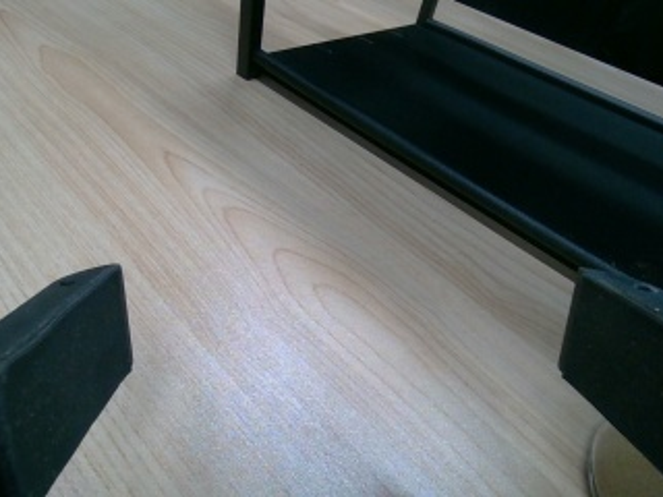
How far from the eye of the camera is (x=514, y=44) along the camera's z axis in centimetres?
56.0

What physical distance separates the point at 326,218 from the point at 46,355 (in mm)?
202

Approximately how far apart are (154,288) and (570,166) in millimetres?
299

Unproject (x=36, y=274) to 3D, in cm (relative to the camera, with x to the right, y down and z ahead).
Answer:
(-13.2, 1.2, 19.2)

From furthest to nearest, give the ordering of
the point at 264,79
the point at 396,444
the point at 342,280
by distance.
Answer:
1. the point at 264,79
2. the point at 342,280
3. the point at 396,444

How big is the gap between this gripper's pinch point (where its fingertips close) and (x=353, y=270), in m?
0.121

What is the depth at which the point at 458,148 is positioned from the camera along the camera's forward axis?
320 mm

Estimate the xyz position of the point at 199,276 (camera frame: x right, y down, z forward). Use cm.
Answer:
(-6.3, 1.3, 21.1)

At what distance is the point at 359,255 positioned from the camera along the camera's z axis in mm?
242

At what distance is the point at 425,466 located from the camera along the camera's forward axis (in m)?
0.168

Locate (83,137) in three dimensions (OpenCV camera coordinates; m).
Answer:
(-0.153, -0.069, 0.269)

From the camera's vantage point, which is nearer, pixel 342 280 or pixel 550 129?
pixel 342 280

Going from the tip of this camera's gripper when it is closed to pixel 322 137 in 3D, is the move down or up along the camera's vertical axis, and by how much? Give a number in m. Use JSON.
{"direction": "up", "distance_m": 0.088}

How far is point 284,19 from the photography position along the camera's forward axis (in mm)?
482

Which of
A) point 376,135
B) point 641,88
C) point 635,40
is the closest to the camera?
point 376,135

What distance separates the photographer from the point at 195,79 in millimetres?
349

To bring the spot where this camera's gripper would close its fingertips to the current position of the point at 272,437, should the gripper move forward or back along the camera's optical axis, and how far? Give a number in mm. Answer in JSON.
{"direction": "forward", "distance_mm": 51}

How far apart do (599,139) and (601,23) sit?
1728 millimetres

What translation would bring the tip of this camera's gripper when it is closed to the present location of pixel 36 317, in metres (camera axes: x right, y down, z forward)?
(-0.048, 0.002, -0.046)

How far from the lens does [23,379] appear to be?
5.9cm

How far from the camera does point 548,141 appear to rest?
36.0 centimetres

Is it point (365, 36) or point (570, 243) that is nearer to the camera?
point (570, 243)

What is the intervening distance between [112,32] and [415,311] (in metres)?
0.360

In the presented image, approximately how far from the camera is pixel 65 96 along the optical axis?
0.298m

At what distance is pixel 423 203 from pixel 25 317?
24.7 centimetres

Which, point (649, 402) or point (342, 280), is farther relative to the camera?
point (342, 280)

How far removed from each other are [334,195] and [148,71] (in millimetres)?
193
